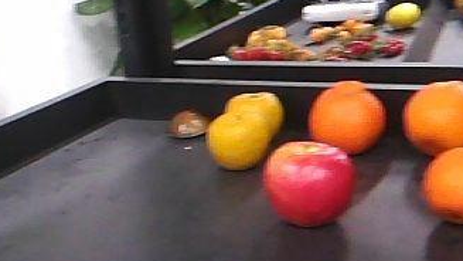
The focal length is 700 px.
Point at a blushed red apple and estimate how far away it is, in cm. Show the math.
Location: (307, 175)
Endpoints: (264, 183), (353, 183)
Apparent size = 353 − 264 = 89 px
Actual size ≈ 9.3 cm
Depth = focal length × actual size / apparent size = 700 × 9.3 / 89 = 73.1 cm
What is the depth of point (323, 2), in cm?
168.4
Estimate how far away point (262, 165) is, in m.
0.953
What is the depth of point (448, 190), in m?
0.702
